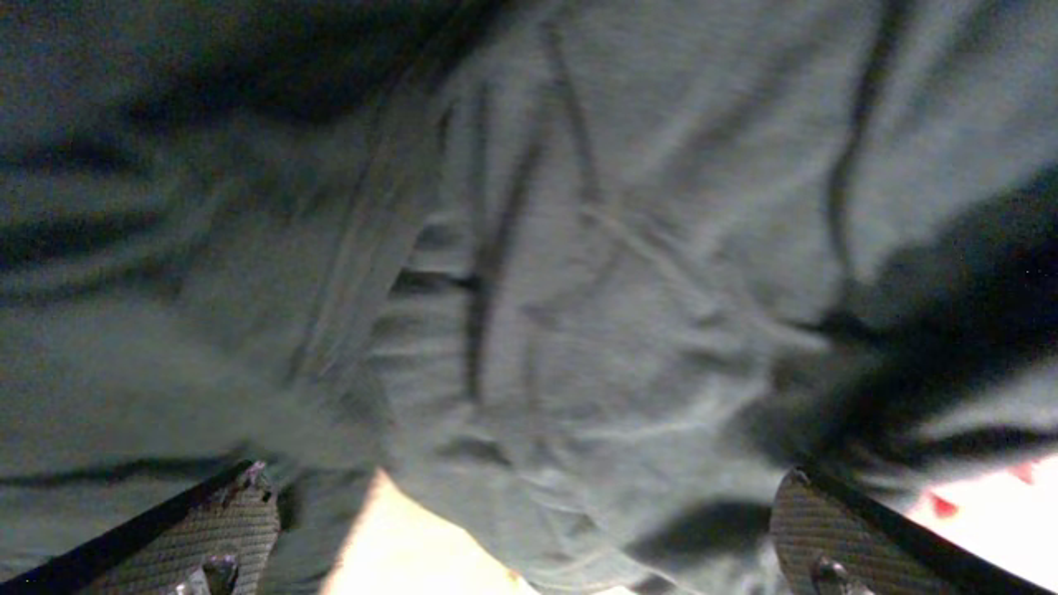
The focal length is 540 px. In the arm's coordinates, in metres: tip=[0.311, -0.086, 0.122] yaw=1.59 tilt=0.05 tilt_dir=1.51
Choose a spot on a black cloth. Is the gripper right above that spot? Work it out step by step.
Black cloth: at (721, 296)
Where the gripper would land: (510, 245)
Offset right in the picture ≈ 0.089 m
Offset up in the picture ≈ -0.024 m
Picture right, in the arm's axes = (cos(yaw), sin(yaw)) = (cos(1.59), sin(1.59)) = (-0.019, 1.000)
Picture up, in the arm's axes = (-sin(yaw), cos(yaw)) = (-1.000, -0.019)
Move = offset right × picture right + offset up × picture up = 0.089 × (-0.019, 1.000) + (-0.024) × (-1.000, -0.019) = (0.022, 0.089) m
New position = tip + move = (0.311, -0.086) + (0.022, 0.089) = (0.333, 0.003) m
Distance to move = √(0.022² + 0.089²) = 0.092 m
Lined up (within 0.02 m)? 0.092 ≥ 0.02, so no
